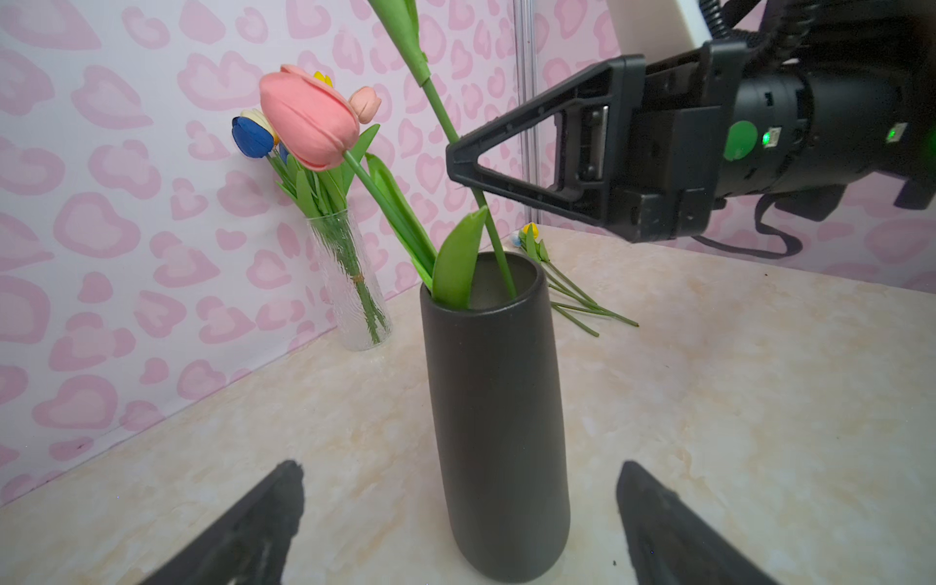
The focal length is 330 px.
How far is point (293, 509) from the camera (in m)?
0.089
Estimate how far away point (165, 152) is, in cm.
41.8
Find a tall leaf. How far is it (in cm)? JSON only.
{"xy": [456, 261], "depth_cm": 14.5}
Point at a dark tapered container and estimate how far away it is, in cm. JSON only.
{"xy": [492, 364], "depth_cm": 15.9}
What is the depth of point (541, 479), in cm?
19.7
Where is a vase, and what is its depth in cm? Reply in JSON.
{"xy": [356, 295], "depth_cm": 48.8}
